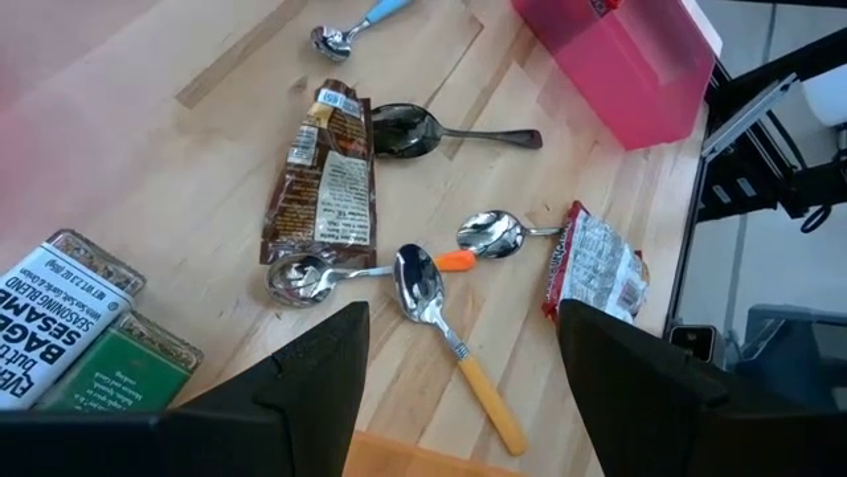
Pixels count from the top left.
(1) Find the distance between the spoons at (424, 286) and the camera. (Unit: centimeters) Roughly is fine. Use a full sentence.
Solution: The distance between the lens and the spoons at (424, 286) is 30 centimeters.
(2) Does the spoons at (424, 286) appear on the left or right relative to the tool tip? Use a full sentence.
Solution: From the hand's current position, the spoons at (424, 286) are to the left.
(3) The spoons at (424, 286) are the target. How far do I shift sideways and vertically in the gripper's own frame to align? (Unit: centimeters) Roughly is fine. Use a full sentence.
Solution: Aligning the claw with the spoons at (424, 286) in the gripper frame takes 1 centimeter left and 8 centimeters down.
